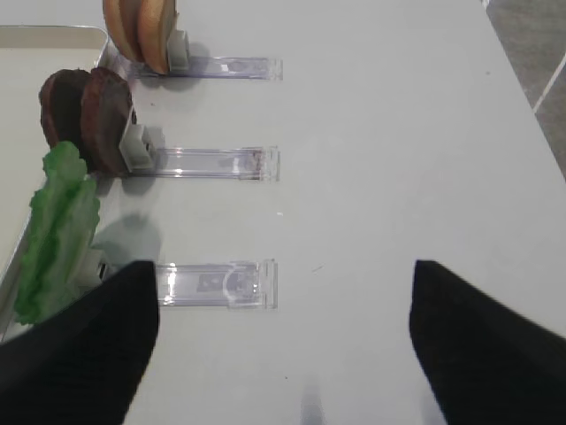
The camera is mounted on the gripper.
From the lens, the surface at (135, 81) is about 45.3 centimeters away.
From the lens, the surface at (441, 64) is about 50.4 centimeters away.
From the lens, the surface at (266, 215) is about 36.4 centimeters away.
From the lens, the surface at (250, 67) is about 48.2 centimeters away.
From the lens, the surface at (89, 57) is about 46.8 centimeters away.
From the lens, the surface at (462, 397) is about 9.3 centimeters away.
